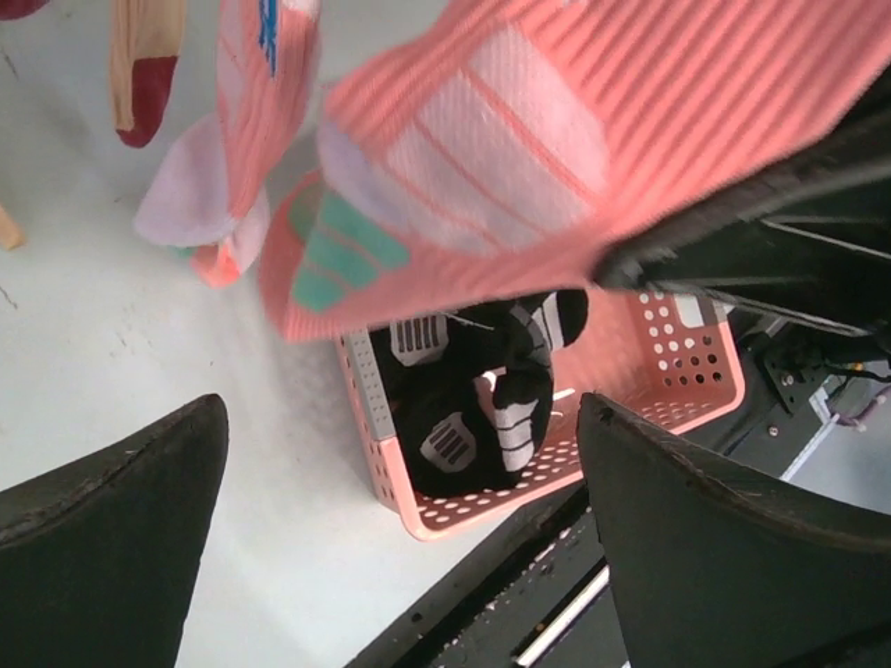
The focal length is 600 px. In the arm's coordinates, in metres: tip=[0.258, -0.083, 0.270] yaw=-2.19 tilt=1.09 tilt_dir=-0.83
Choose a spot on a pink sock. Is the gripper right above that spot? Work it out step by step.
Pink sock: pixel (565, 114)
Spot straight below the gripper: (253, 425)
Error right in the image ≈ 0.021 m
Error up in the image ≈ 0.059 m
Image right, in the arm's axes = (cos(yaw), sin(yaw)) = (cos(-2.19), sin(-2.19)) = (-0.580, -0.814)
Image up, in the arm's axes = (-sin(yaw), cos(yaw)) = (0.814, -0.580)
Move = error right × image right + error up × image up = 0.021 × (-0.580, -0.814) + 0.059 × (0.814, -0.580) = (0.036, -0.051) m
Target = tip + move = (0.258, -0.083) + (0.036, -0.051) = (0.294, -0.134) m
Length of the move = √(0.036² + (-0.051)²) = 0.062 m
Lined up (within 0.02 m)? 0.062 ≥ 0.02, so no
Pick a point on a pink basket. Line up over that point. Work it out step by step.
Pink basket: pixel (652, 355)
Spot straight below the gripper: (253, 425)
Error right in the image ≈ 0.333 m
Error up in the image ≈ 0.059 m
Image right, in the arm's axes = (cos(yaw), sin(yaw)) = (cos(-2.19), sin(-2.19)) = (-0.580, -0.814)
Image up, in the arm's axes = (-sin(yaw), cos(yaw)) = (0.814, -0.580)
Move = error right × image right + error up × image up = 0.333 × (-0.580, -0.814) + 0.059 × (0.814, -0.580) = (-0.145, -0.305) m
Target = tip + move = (0.258, -0.083) + (-0.145, -0.305) = (0.113, -0.388) m
Length of the move = √((-0.145)² + (-0.305)²) = 0.338 m
Lined up before moving (within 0.02 m)? 0.338 ≥ 0.02, so no
